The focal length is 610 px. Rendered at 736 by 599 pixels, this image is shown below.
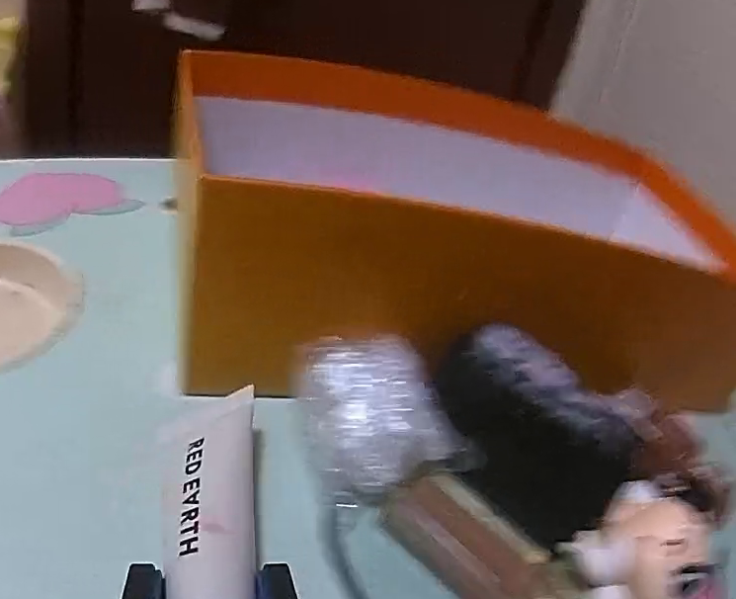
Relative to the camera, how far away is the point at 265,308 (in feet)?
0.504

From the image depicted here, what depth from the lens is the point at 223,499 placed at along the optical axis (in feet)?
0.396

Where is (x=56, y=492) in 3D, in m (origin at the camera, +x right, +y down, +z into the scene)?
(-0.074, 0.045, 0.127)

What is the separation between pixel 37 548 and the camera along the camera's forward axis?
114 millimetres

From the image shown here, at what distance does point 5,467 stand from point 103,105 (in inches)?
30.45

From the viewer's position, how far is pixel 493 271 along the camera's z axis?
16.2cm

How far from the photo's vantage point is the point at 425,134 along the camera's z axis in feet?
0.896

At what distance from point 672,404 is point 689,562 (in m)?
0.115

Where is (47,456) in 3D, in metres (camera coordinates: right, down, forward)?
(-0.080, 0.038, 0.135)

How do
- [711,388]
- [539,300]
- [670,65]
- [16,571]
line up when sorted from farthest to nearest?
[670,65], [711,388], [539,300], [16,571]

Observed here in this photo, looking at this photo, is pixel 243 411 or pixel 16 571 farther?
pixel 243 411

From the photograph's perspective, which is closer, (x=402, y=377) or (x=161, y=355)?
(x=402, y=377)

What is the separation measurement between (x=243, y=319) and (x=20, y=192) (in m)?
0.157

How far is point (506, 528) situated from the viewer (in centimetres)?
13.8

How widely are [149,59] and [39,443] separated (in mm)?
755

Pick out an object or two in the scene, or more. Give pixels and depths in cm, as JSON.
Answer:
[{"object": "orange box", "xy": [456, 271], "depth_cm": 15.9}]

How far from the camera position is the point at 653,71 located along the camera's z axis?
2.670 feet

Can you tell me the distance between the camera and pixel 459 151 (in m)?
0.282
